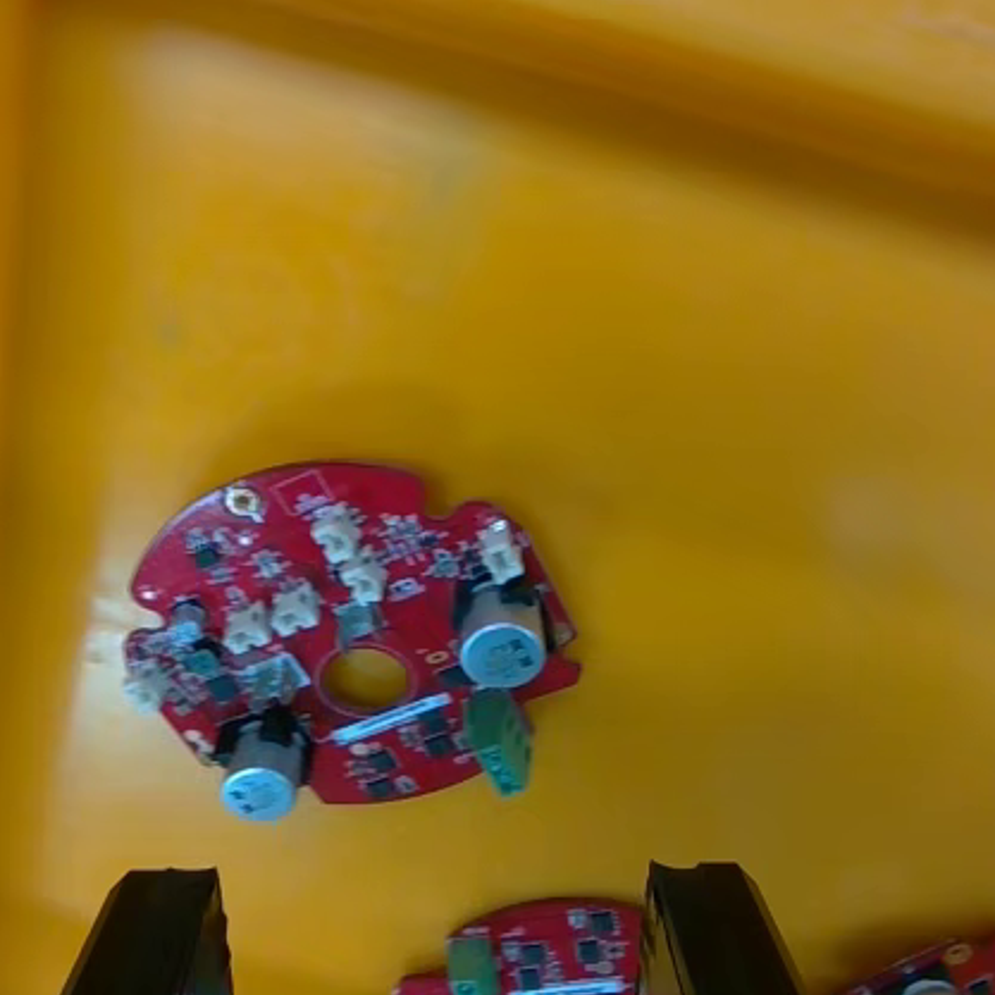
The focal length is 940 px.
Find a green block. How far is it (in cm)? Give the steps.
Position in the image: (497, 728)
Edge pixels: (477, 691), (525, 787)
Size in the image = sqrt((525 - 477)^2 + (787 - 691)^2) = 107 px
Physical size ≈ 2.2 cm
Distance from the camera = focal length * physical size / size in the image = 940 * 2.2 / 107 = 19.3 cm
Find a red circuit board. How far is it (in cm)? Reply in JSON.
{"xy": [261, 538], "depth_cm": 18.3}
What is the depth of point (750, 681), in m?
0.202
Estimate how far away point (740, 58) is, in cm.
10.5
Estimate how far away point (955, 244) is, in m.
0.167
